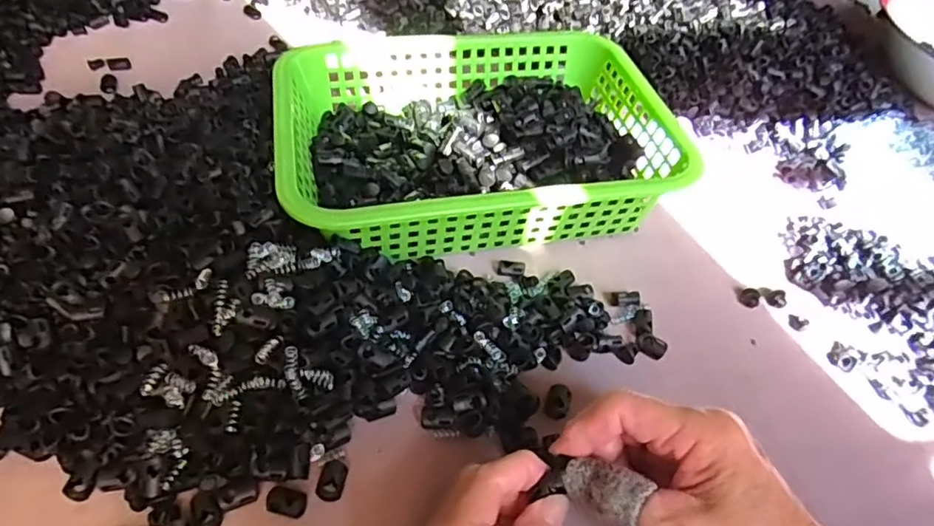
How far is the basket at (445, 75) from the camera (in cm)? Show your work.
Opposite edges: (273, 163), (701, 154)
Physical size ≈ 34.7 cm
Size in pixels = √((701 − 273)² + (163 − 154)²) = 428 px
Focal length ≈ 580 px
Depth = focal length × physical size ÷ size in pixels = 580 × 34.7 ÷ 428 = 47.0 cm
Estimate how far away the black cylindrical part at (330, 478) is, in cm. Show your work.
Opposite edges: (339, 459), (326, 501)
Physical size ≈ 2.5 cm
Size in pixels = √((339 − 326)² + (501 − 459)²) = 44 px
Depth = focal length × physical size ÷ size in pixels = 580 × 2.5 ÷ 44 = 33.0 cm
